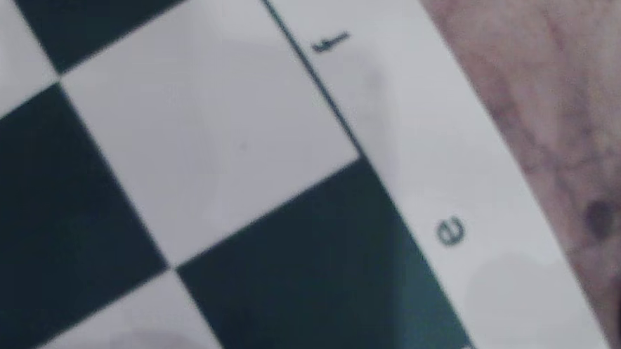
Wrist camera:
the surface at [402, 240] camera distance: 6 inches
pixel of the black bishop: black bishop not found
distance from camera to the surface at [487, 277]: 6 inches
